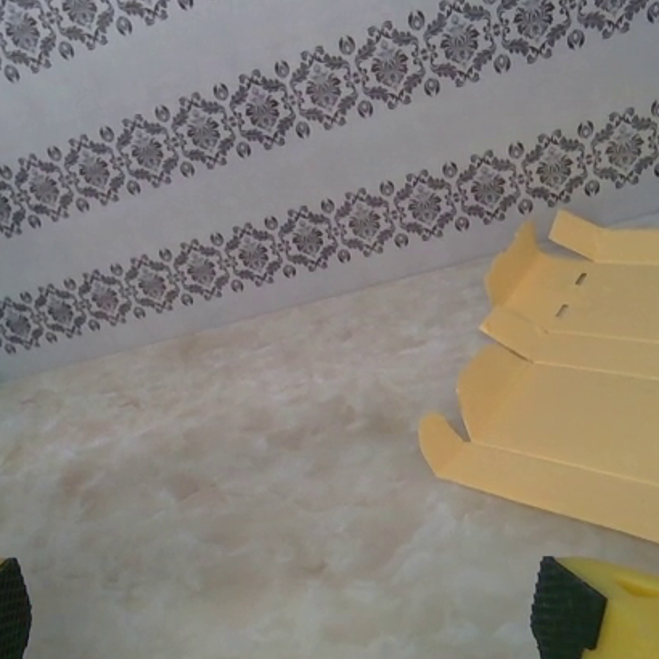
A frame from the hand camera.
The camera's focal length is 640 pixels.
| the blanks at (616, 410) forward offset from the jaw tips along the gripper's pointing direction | 0.28m. |
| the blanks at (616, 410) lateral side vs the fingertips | Right. |
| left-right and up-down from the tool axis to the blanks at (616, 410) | 0.22m to the right / 0.14m down. |
